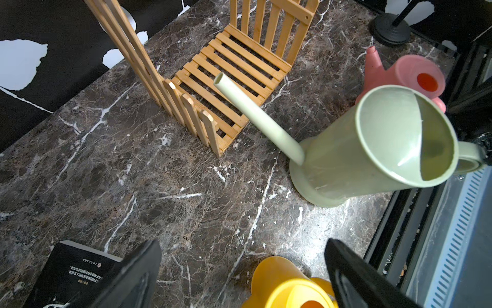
By how much, and which way, is the black book off to the side of the gripper?

Looks like 286 mm to the left.

From the fingertips, how far forward (along the gripper axis) is the black book?

The black book: 120 mm.

